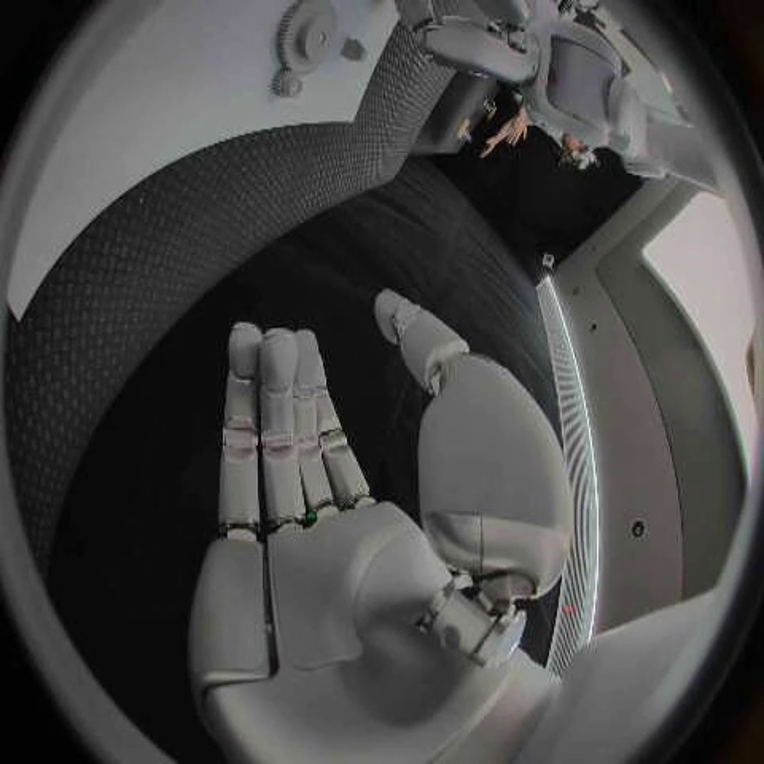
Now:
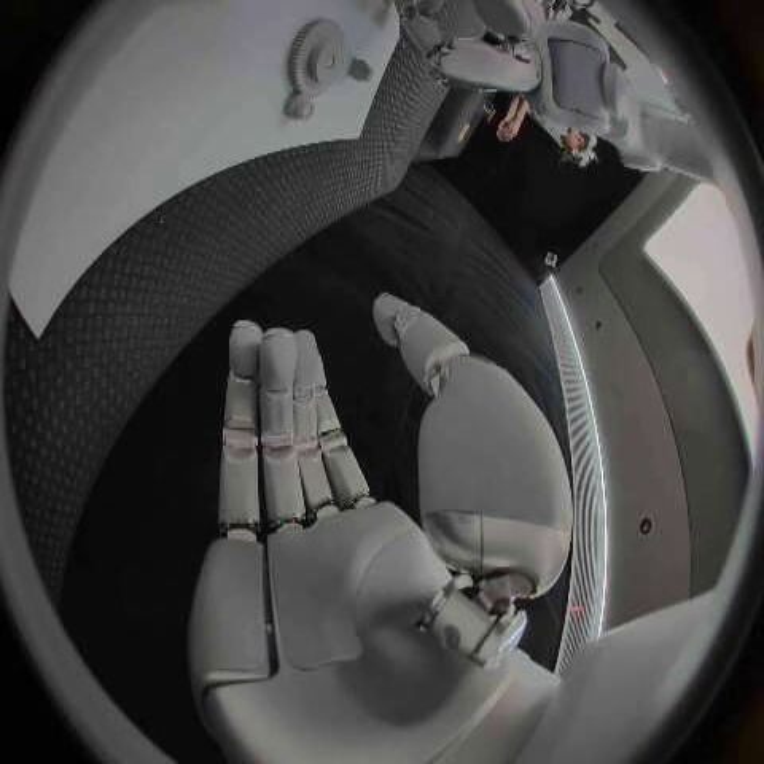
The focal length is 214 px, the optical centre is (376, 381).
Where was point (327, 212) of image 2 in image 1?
[319, 198]
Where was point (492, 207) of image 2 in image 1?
[490, 205]
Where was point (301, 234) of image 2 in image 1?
[291, 220]
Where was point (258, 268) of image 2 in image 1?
[245, 253]
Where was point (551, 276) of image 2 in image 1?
[548, 276]
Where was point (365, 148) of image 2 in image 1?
[359, 134]
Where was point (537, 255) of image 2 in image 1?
[534, 255]
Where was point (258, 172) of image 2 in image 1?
[244, 151]
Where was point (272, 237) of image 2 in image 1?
[260, 222]
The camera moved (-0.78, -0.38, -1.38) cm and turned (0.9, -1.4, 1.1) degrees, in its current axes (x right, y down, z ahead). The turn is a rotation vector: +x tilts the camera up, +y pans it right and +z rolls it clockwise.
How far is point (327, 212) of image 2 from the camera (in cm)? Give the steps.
Same point in image 1: (319, 198)
Lens distortion: too large to triangulate
Depth ≈ 33.0 cm
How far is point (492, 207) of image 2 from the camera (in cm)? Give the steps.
Same point in image 1: (490, 205)
Lens distortion: too large to triangulate
Depth ≈ 192.2 cm
